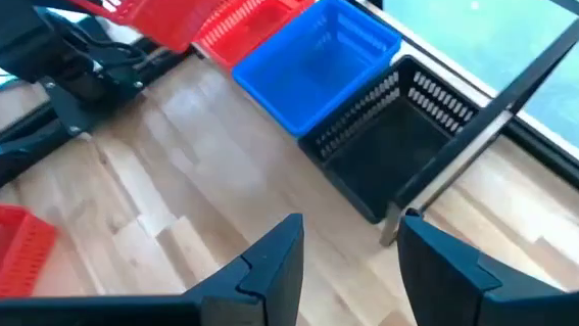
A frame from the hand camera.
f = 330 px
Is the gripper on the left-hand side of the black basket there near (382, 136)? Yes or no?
yes
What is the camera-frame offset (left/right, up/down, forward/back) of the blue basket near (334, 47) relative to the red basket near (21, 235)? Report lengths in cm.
right: 35.9 cm, up: 23.3 cm, forward: 5.3 cm
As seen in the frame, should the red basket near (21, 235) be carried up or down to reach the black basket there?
up
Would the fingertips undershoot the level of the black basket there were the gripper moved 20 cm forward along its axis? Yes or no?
yes
